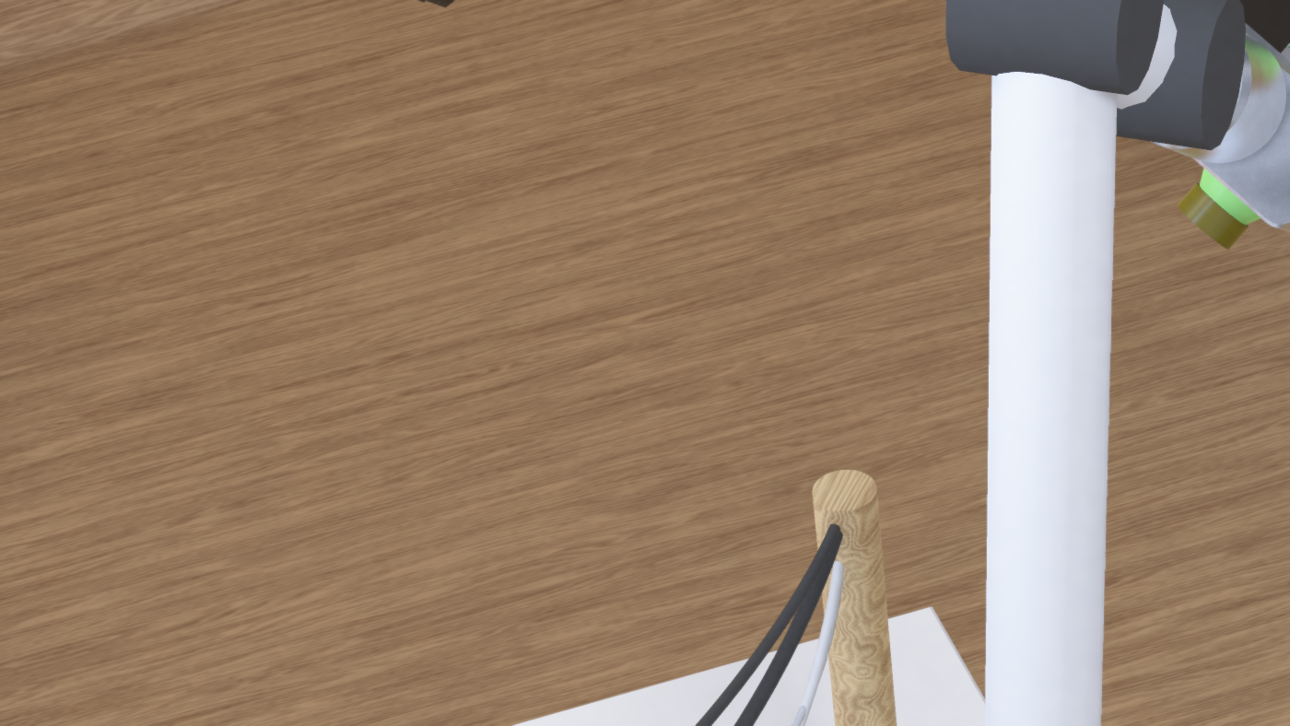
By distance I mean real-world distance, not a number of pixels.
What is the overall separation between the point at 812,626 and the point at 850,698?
57.05 inches

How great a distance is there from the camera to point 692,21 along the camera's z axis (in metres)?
4.190

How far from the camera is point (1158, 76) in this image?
1.618 m

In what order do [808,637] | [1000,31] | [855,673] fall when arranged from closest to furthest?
[1000,31] < [855,673] < [808,637]

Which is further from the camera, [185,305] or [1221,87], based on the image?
[185,305]

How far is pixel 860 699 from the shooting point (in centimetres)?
204.7

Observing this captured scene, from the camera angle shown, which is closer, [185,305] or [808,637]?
[808,637]

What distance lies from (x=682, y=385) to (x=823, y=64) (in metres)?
0.484

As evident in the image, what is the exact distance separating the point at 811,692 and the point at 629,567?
158.9 cm

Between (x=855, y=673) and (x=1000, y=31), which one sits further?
(x=855, y=673)

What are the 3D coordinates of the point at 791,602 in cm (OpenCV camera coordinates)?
(6.4, 10.5, 194.6)

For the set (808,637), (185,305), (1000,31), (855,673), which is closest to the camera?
(1000,31)

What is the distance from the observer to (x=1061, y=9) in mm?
1543

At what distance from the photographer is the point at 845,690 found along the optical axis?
2046mm

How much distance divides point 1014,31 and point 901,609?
1975 millimetres

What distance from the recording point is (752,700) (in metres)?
1.922

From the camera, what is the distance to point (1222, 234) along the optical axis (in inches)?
76.18

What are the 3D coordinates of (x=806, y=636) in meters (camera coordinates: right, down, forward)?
(0.127, 0.215, 3.488)

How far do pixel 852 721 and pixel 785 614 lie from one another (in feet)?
0.444

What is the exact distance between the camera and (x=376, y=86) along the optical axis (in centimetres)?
415.6

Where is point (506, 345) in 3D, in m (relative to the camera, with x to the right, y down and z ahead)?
(-0.119, -0.015, 3.822)

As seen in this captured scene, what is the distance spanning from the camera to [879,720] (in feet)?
6.748

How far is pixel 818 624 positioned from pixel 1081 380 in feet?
6.183
